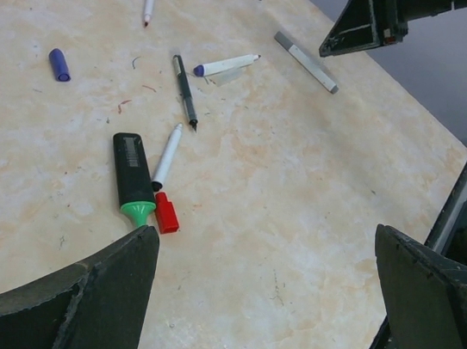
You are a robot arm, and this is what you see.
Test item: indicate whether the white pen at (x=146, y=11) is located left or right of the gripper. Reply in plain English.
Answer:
For alignment with the white pen at (x=146, y=11), the direction of travel is left.
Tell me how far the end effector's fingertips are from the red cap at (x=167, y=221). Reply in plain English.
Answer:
The distance from the fingertips to the red cap at (x=167, y=221) is 6.5 inches.
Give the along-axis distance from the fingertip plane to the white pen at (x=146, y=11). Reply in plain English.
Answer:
In the pointing direction, the distance still to close between the jaws and the white pen at (x=146, y=11) is 14.1 inches.
